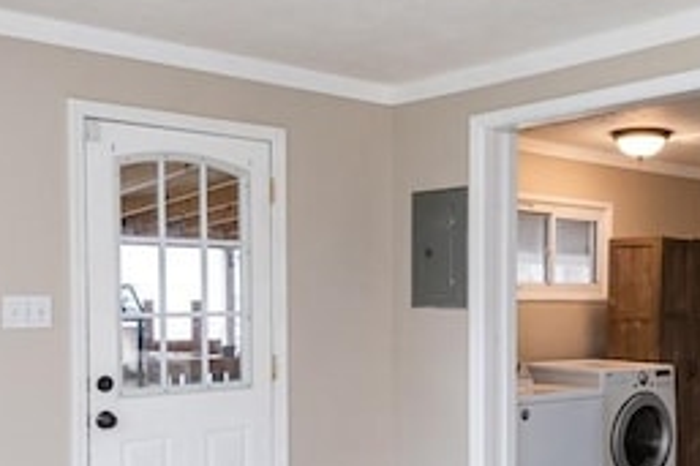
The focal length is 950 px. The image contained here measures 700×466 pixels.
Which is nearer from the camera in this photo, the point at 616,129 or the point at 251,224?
the point at 251,224

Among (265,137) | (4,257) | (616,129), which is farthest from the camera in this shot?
(616,129)

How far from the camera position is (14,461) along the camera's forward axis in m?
3.74

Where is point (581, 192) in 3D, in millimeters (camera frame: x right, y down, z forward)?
(1545, -272, 6190)

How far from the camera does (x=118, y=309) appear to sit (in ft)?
13.2

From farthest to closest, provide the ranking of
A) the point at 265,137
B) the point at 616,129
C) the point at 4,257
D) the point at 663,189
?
the point at 663,189
the point at 616,129
the point at 265,137
the point at 4,257

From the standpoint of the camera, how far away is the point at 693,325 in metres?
5.91

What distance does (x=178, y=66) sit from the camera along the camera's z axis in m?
4.22

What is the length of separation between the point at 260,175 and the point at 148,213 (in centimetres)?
54

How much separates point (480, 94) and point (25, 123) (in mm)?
1894

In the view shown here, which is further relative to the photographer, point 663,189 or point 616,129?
point 663,189

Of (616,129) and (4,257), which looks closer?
(4,257)

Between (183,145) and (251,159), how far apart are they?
1.05ft

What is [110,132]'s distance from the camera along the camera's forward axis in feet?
13.3

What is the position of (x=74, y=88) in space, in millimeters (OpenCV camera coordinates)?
(-1046, -548, 3972)

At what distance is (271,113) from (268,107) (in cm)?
3

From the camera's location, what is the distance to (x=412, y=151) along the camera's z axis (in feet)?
15.6

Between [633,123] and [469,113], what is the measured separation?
138 centimetres

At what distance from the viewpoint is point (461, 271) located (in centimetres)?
438

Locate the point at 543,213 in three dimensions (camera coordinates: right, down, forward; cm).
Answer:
(124, -12, 598)

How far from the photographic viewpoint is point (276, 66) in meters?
4.44

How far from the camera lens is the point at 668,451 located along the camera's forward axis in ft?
18.0

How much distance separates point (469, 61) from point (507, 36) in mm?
421
